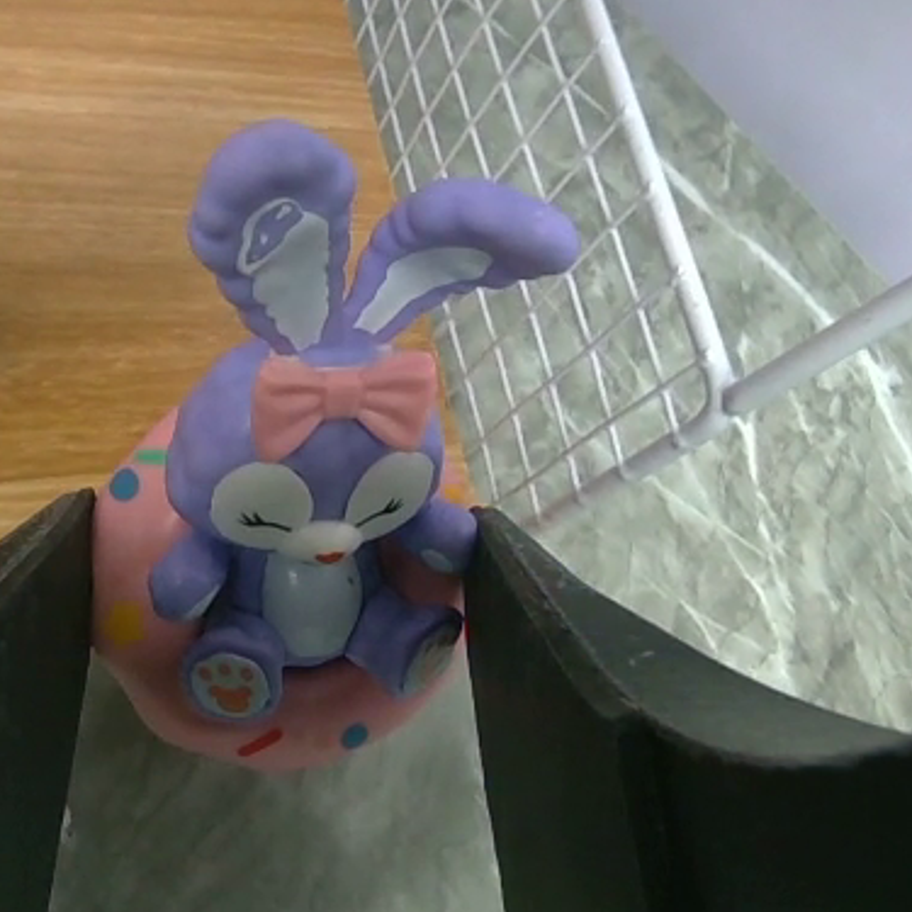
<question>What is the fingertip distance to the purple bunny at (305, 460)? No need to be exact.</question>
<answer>4 cm.</answer>
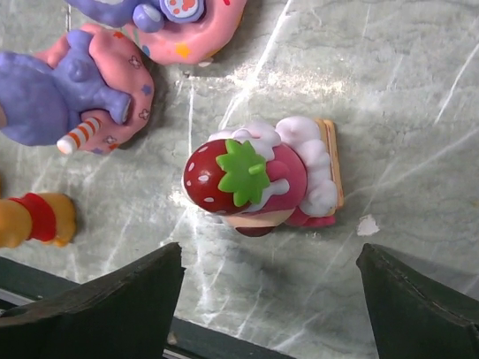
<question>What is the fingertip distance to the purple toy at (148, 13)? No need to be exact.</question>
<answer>11 cm.</answer>
